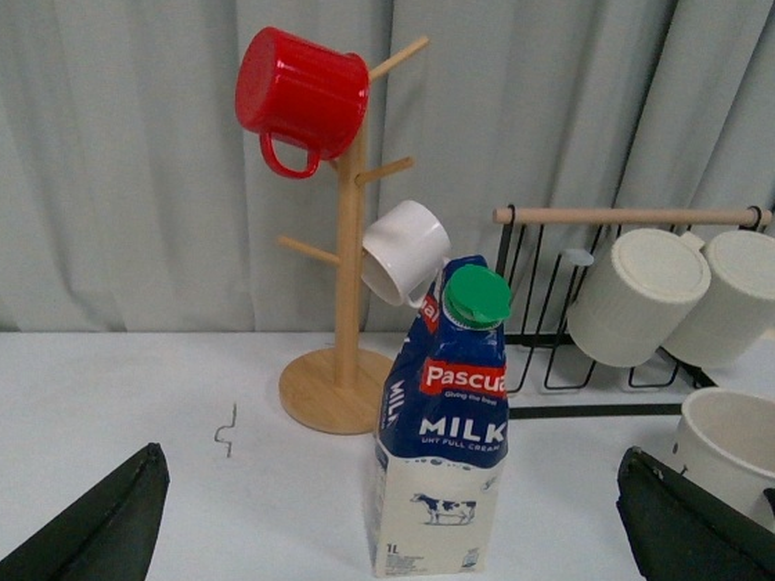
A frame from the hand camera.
Taking rightward in the camera view as positive, is the sideways position of the green cap at <478, 292> minus that of the gripper negative or positive? Answer in JSON.
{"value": "positive"}
Seen from the camera, is the motion right or left when the hand shifts sideways from where the green cap at <478, 292> is to where the cup at <302, 91> is? Answer in JSON.
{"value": "left"}
Suppose the picture is spun 180°: on which side of the cup at <302, 91> does the small white glossy mug at <721, 417> land, left or right? Answer in JSON.
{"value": "left"}
If a robot cleared objects in order of distance from the camera, farthest first, would the green cap at <478, 292> be cleared before the small white glossy mug at <721, 417>? Answer in JSON.
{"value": "no"}
Which is safer from a crop that removes the top part of the photo, the green cap at <478, 292> or the wooden mug tree at <330, 388>? Answer in JSON.
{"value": "the wooden mug tree"}
If you widened the canvas to add room next to the small white glossy mug at <721, 417> on the side away from the wooden mug tree at <330, 388>, which edge would you extend, right or left? Answer in JSON.
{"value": "right"}
